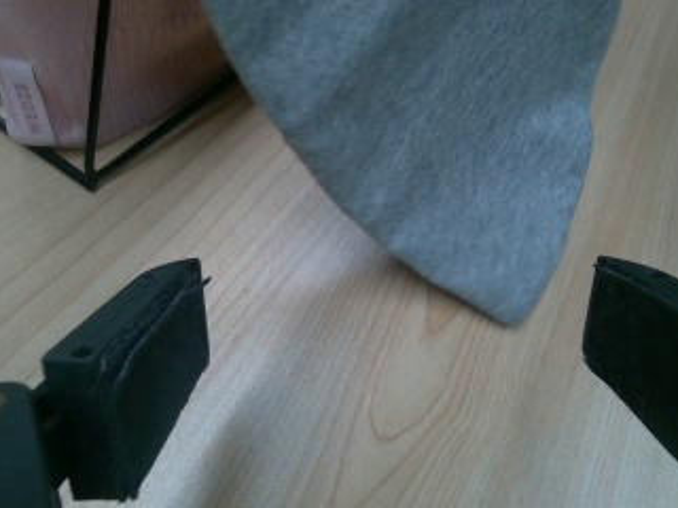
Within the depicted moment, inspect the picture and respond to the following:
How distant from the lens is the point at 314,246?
0.18 meters

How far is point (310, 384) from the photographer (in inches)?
6.07

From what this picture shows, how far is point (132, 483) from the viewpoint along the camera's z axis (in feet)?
0.22

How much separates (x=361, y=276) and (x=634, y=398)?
10.8 cm

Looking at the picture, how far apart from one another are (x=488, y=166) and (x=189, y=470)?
14.0cm

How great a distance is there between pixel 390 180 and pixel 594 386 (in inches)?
4.24

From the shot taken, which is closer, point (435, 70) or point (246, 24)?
point (246, 24)

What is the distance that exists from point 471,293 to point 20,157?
18.4cm

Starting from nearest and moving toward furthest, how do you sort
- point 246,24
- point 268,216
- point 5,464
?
point 5,464, point 246,24, point 268,216

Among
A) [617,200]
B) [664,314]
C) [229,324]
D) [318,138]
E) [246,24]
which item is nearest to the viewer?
[664,314]

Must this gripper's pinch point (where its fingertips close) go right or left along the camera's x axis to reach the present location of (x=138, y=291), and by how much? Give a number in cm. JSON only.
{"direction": "left", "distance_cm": 4.6}

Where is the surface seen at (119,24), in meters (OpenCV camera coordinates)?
(-0.077, -0.080, 0.161)

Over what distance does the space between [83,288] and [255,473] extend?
86 millimetres

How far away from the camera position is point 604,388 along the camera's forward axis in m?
0.17

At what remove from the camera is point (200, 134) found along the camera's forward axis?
20.3cm

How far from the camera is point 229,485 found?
0.445 ft

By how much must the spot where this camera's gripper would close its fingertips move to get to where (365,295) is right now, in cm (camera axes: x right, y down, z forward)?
(-0.1, 0.8, 6.0)

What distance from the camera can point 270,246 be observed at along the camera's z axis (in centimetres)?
17.9

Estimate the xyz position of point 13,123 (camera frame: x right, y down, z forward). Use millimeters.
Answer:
(-121, -48, 171)

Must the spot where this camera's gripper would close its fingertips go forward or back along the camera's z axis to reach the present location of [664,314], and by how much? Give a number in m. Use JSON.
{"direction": "back", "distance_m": 0.041}

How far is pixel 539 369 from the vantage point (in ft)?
0.55

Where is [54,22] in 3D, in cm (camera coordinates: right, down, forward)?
(-9.0, -7.3, 14.5)

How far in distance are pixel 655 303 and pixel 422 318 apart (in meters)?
0.10

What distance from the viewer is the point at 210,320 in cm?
16.0

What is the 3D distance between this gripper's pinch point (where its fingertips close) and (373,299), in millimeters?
61

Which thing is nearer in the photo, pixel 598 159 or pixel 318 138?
pixel 318 138

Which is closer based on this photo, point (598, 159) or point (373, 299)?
point (373, 299)
